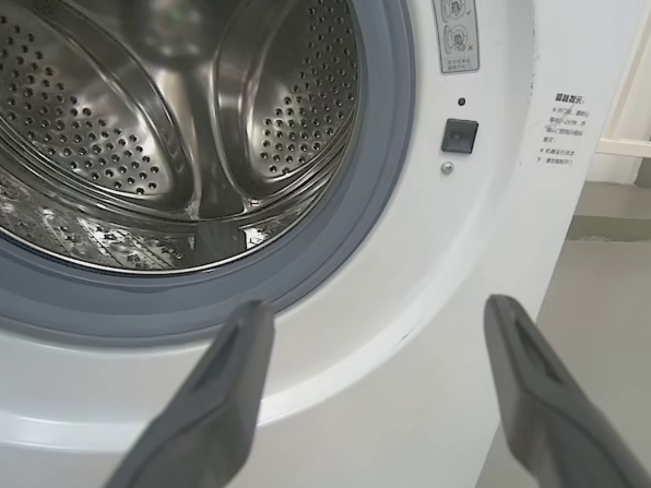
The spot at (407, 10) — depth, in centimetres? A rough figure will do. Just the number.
30
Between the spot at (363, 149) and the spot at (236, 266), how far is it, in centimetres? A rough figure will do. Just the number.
13
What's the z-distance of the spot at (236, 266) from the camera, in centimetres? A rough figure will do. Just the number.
39
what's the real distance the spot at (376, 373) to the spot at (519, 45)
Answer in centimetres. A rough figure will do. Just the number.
25
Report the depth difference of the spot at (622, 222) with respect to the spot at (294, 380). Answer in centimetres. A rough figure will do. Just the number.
90
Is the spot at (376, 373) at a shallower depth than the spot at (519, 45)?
no
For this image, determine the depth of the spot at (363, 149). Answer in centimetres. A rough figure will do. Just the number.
33
